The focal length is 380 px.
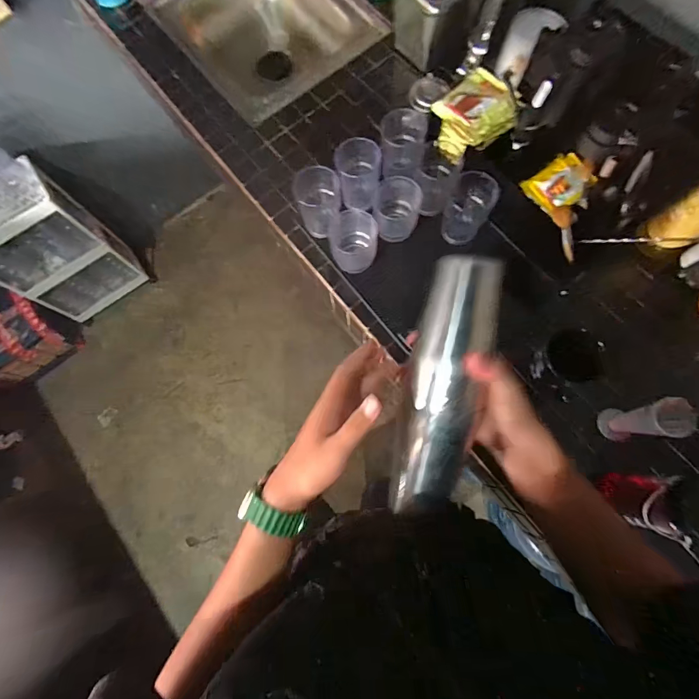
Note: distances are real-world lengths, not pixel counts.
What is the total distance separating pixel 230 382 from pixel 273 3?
125.6cm

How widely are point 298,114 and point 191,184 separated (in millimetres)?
1222

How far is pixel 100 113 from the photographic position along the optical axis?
4.873ft

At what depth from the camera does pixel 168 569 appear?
136.8 cm

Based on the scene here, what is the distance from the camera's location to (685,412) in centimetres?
51.7

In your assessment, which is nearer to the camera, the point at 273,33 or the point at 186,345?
the point at 273,33

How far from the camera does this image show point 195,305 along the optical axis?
169.0 centimetres

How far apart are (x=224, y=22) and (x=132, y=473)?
1.566m

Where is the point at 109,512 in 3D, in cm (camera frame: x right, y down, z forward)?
(-95.6, 65.2, 146.6)

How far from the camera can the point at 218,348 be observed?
1.646 meters

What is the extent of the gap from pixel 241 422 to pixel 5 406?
99.0 cm

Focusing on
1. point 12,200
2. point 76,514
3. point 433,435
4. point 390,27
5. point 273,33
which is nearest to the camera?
point 433,435

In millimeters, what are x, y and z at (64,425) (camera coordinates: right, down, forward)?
(-1192, 321, 1551)

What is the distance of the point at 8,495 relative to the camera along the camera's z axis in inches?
59.00

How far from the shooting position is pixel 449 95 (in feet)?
2.289

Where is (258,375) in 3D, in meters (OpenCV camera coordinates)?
(-0.396, 0.116, 1.634)

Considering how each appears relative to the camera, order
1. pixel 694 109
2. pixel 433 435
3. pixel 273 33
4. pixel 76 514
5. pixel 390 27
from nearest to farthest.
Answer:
pixel 433 435 → pixel 694 109 → pixel 390 27 → pixel 273 33 → pixel 76 514

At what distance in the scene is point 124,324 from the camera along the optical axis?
168.1 centimetres

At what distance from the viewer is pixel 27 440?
159.7 cm

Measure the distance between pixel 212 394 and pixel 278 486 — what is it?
137.2 centimetres

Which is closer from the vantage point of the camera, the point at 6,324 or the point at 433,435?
the point at 433,435

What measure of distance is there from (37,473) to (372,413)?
6.308 feet
